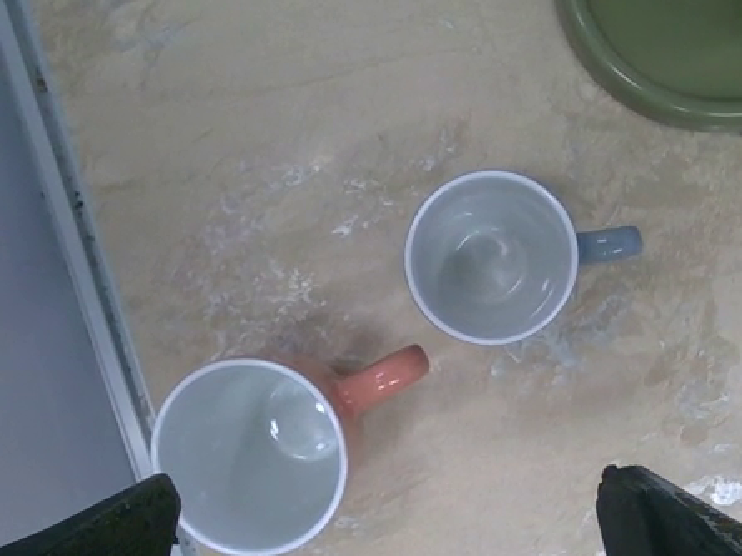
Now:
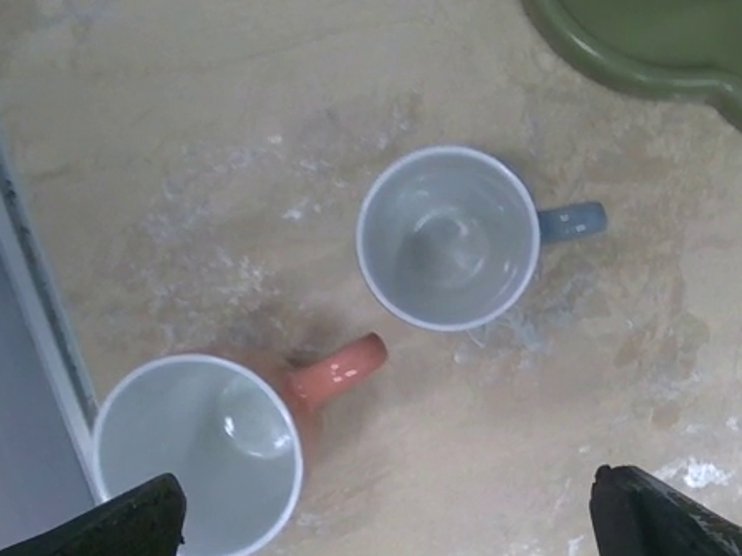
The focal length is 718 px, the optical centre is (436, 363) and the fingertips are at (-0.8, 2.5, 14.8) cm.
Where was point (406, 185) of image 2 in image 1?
[452, 206]
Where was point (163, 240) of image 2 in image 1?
[219, 251]
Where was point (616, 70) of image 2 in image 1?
[654, 101]
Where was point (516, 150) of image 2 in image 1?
[557, 175]
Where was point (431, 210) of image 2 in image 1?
[474, 230]
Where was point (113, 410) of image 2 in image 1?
[170, 410]
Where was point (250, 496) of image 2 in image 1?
[291, 497]
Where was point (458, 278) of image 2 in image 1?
[496, 295]
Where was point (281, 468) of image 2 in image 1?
[323, 471]
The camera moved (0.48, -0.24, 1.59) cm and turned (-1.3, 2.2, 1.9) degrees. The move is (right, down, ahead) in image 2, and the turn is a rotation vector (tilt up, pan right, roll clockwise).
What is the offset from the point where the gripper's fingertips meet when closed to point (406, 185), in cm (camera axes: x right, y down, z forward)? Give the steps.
Match in image 1: (452, 206)
Lens distortion: small
Corrected for the turn = (452, 206) rotated by (1.3, -2.2, -1.9) degrees = (419, 189)
Parallax in x = 419 - 406 = 13 px
Pixels from centre = 419 - 436 = -17 px
Depth = (focal length * move right - pixels from centre * move ahead) / parallax = (718 * 0.48 - (-17) * 1.59) / 13 = (344.64 - (-27.03)) / 13 = 371.67 / 13 = 28.6 cm
Right of the camera = (x - centre x) * depth / focal length = (406 - 436) * 28.6 / 718 = -1.2 cm
Down from the camera = (y - centre y) * depth / focal length = (185 - 363) * 28.6 / 718 = -7.1 cm
Offset = (right, down, depth) - fingertips = (-1.2, -7.1, 28.6) - (-0.8, 2.5, 14.8) = (-0.4, -9.6, 13.8) cm
If I closed now, would that point be between the fingertips? no
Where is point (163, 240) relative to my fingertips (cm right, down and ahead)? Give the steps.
Match in image 1: (219, 251)
Lens distortion: small
Corrected for the turn = (219, 251) rotated by (1.3, -2.2, -1.9) degrees = (184, 241)
Parallax in x = 184 - 163 = 21 px
Pixels from centre = 184 - 436 = -252 px
Depth = (focal length * move right - pixels from centre * move ahead) / parallax = (718 * 0.48 - (-252) * 1.59) / 21 = (344.64 - (-400.68)) / 21 = 745.32 / 21 = 35.5 cm
Right of the camera = (x - centre x) * depth / focal length = (163 - 436) * 35.5 / 718 = -13.5 cm
Down from the camera = (y - centre y) * depth / focal length = (240 - 363) * 35.5 / 718 = -6.1 cm
Offset = (right, down, depth) - fingertips = (-13.5, -6.1, 35.5) - (-0.8, 2.5, 14.8) = (-12.7, -8.6, 20.7) cm
If I closed now, would that point be between the fingertips? no
